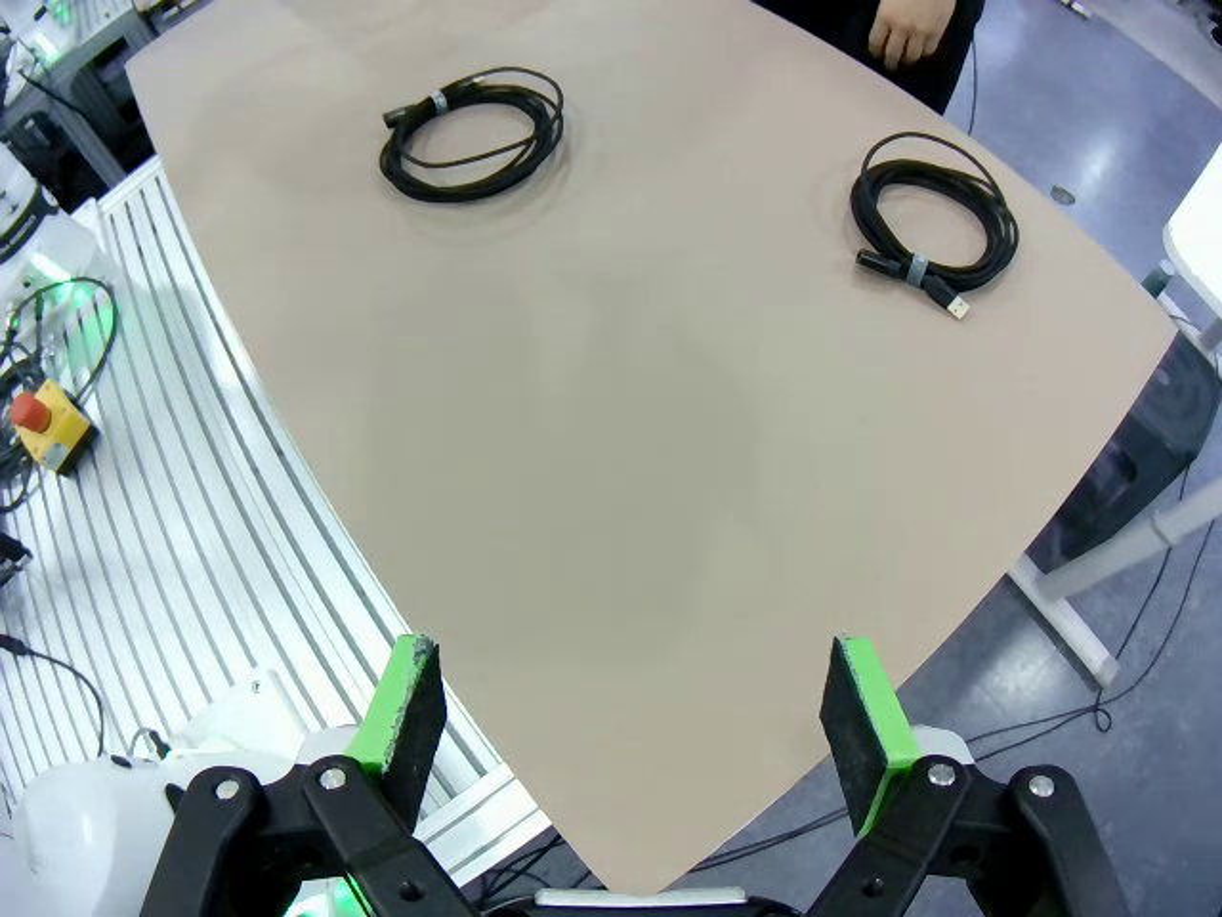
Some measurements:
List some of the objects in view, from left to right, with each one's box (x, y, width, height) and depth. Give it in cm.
1. coiled black cable: [380, 67, 183, 136], 52.6 cm
2. coiled black cable: [850, 132, 170, 187], 46.8 cm

